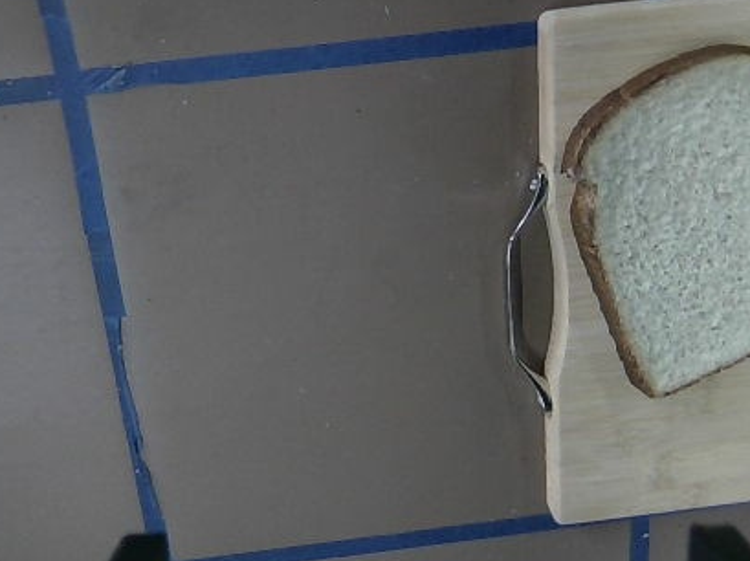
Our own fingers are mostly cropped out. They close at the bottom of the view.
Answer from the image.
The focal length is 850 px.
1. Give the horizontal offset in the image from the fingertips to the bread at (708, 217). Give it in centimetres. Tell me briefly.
From here, 13.0 cm to the right.
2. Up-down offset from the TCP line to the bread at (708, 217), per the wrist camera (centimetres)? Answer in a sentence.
Moving 4.6 cm up aligns it.
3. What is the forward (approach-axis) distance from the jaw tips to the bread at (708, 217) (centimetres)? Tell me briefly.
About 19.5 cm along the axis.
